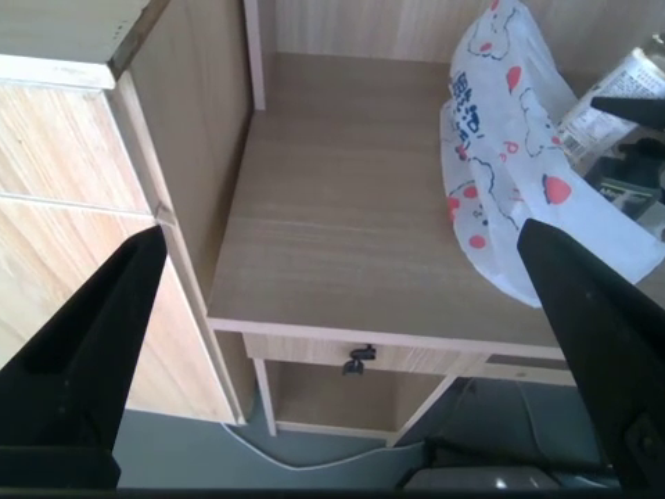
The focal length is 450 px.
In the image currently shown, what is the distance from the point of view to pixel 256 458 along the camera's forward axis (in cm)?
97.1

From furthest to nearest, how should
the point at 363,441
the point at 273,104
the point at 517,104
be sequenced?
the point at 363,441 → the point at 273,104 → the point at 517,104

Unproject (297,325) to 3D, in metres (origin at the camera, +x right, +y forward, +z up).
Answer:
(-0.035, 0.441, -0.073)

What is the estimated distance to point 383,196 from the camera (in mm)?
543

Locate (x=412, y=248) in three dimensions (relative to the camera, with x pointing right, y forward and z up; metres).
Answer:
(0.083, 0.504, 0.000)

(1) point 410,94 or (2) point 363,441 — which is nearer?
(1) point 410,94

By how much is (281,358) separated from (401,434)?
47.4cm

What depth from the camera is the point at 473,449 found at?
1.019 meters

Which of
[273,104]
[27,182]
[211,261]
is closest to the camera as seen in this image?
[27,182]

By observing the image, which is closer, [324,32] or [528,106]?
[528,106]

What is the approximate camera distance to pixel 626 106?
1.285 feet

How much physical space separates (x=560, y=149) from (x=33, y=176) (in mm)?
434

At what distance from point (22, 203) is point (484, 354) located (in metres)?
0.474

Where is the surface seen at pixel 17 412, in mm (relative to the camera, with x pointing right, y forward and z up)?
(-51, 70, -26)

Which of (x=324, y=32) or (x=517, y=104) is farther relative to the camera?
(x=324, y=32)

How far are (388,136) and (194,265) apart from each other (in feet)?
0.978

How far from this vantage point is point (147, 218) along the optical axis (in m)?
0.374

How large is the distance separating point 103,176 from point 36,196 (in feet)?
0.257

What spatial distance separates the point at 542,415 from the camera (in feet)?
3.542

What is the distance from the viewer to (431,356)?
528 mm

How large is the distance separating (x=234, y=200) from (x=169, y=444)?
2.280 feet

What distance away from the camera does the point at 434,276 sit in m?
0.486

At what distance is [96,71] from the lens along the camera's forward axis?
0.854 feet
